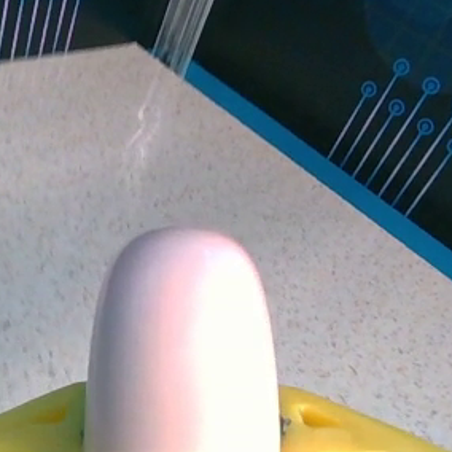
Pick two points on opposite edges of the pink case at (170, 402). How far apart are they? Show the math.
True size ≈ 2.1 cm
Endpoints: (86, 402), (279, 402)
Apparent size = 279 - 86 = 193 px
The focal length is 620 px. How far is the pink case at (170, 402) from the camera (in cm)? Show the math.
Depth = focal length · true size / apparent size = 620 · 2.1 / 193 = 6.7 cm
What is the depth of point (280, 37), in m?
0.735
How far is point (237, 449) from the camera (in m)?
0.061
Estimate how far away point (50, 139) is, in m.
0.566
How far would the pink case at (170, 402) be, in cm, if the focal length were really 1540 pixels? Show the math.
Depth = focal length · true size / apparent size = 1540 · 2.1 / 193 = 16.8 cm
